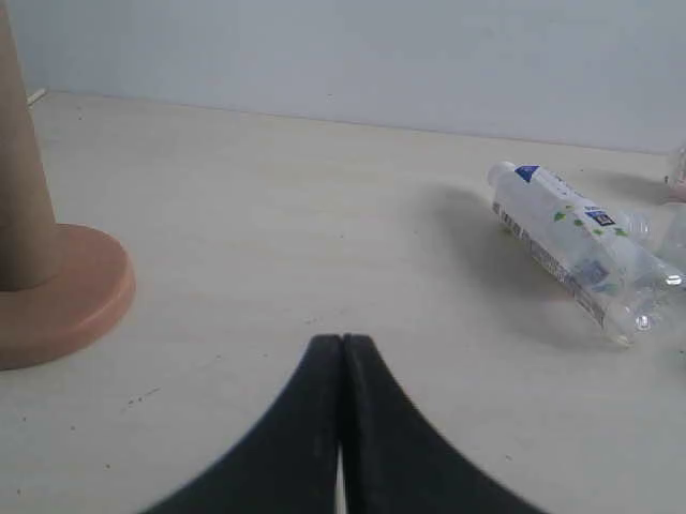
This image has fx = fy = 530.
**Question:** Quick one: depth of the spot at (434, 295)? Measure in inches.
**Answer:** 16.4 inches

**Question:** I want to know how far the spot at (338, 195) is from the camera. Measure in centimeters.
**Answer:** 53.0 centimeters

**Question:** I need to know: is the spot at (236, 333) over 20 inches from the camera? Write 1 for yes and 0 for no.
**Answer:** 0

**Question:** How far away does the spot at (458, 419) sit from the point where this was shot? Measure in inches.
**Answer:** 12.7 inches

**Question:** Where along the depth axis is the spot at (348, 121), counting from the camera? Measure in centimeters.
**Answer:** 70.6 centimeters

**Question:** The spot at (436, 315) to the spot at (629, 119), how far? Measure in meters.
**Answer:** 0.476 meters

